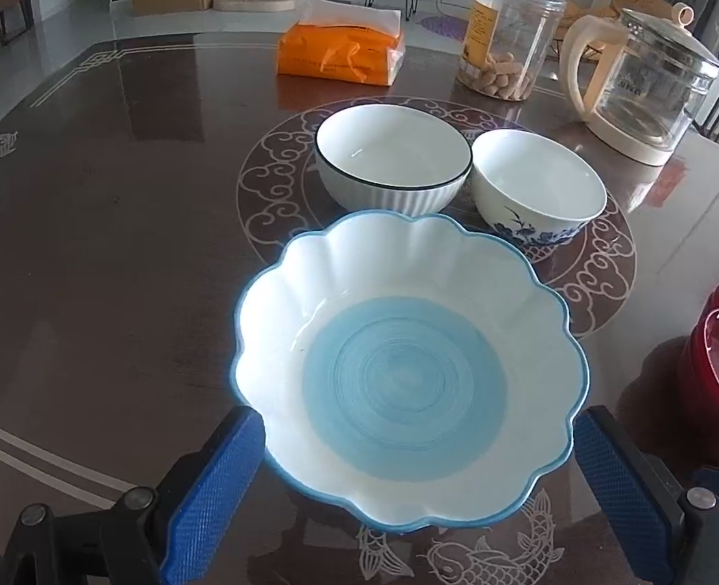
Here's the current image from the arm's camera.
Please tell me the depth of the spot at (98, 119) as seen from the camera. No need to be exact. ~40 cm
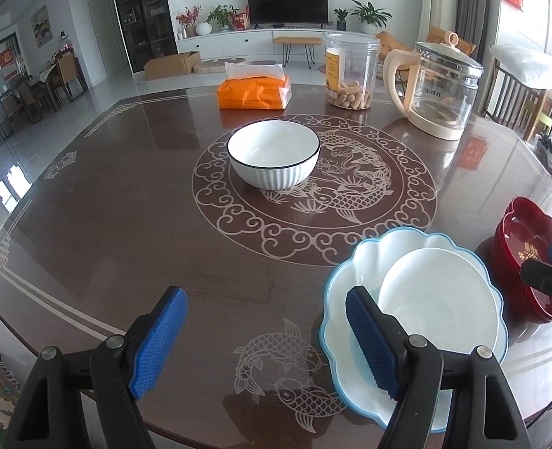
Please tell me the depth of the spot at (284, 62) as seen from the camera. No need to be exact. ~235 cm
